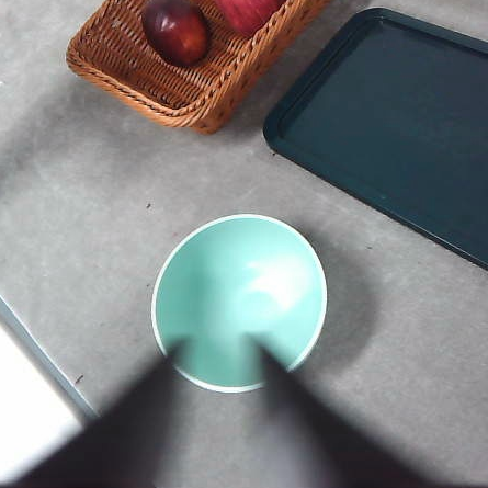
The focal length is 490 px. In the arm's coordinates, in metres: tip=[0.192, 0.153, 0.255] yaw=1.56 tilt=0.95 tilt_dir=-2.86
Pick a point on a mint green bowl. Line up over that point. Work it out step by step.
Mint green bowl: pixel (239, 298)
Going straight down, the gripper lands at: (351, 452)
Offset right in the picture ≈ -0.067 m
Offset up in the picture ≈ 0.108 m
Picture right, in the arm's axes = (cos(yaw), sin(yaw)) = (cos(1.56), sin(1.56)) = (0.011, 1.000)
Picture up, in the arm's axes = (-sin(yaw), cos(yaw)) = (-1.000, 0.011)
Move = offset right × picture right + offset up × picture up = -0.067 × (0.011, 1.000) + 0.108 × (-1.000, 0.011) = (-0.109, -0.066) m
New position = tip + move = (0.192, 0.153) + (-0.109, -0.066) = (0.083, 0.087) m
Length of the move = √((-0.109)² + (-0.066)²) = 0.127 m
Lined up to begin with (within 0.02 m)? 0.127 ≥ 0.02, so no
